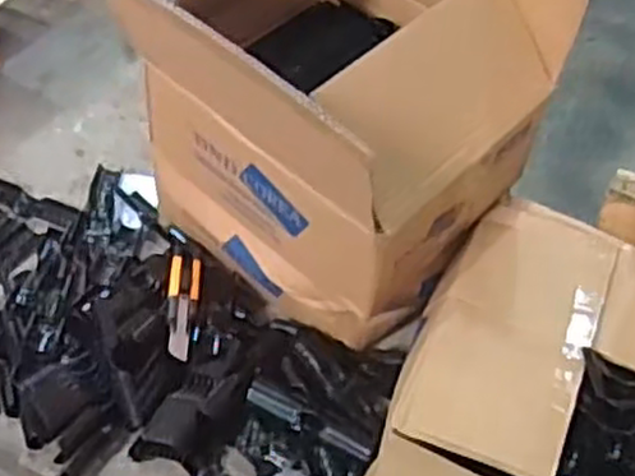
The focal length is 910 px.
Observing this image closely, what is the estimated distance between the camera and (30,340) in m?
0.91

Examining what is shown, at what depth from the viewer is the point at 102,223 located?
3.483 feet

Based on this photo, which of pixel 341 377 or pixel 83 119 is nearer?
pixel 341 377

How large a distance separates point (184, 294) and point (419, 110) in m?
0.32

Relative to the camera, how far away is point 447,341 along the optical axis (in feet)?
2.81

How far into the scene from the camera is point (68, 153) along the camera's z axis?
3.736 feet

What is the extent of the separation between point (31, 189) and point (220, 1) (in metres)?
0.41

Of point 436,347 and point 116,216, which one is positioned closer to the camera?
point 436,347

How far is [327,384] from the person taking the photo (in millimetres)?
913

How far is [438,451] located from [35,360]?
407mm

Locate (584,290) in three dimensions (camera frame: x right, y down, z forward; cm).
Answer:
(25.8, 5.0, 89.7)

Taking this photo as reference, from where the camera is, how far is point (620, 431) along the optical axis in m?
0.80

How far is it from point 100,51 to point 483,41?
615 millimetres

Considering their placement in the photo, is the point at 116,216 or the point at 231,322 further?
the point at 116,216

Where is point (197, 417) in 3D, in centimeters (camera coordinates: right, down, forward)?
(-11.2, 16.7, 86.7)

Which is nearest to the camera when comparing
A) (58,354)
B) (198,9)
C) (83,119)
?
(198,9)

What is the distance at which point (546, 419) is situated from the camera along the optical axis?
31.14 inches

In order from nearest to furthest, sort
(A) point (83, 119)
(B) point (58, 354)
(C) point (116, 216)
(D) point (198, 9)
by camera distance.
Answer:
(D) point (198, 9) < (B) point (58, 354) < (C) point (116, 216) < (A) point (83, 119)

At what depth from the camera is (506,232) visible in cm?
93.7

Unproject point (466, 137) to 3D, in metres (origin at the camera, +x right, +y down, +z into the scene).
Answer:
(0.135, -0.091, 0.824)

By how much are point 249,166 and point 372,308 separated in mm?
173

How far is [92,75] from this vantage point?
121.8 cm

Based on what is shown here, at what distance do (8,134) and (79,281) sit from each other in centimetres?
28.8
